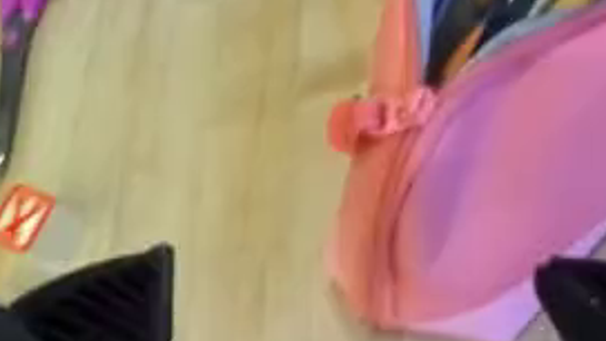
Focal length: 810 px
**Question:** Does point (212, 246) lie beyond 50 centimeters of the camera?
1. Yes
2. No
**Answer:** 2

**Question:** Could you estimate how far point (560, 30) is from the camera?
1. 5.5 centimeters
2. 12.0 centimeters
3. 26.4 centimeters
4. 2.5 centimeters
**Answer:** 3

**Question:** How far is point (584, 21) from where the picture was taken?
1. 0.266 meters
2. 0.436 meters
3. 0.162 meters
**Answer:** 1

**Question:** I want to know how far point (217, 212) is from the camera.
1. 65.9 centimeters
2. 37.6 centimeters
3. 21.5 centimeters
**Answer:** 2

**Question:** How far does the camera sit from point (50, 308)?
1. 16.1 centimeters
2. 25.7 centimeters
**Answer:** 1

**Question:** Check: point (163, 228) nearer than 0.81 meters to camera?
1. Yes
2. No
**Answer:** 1

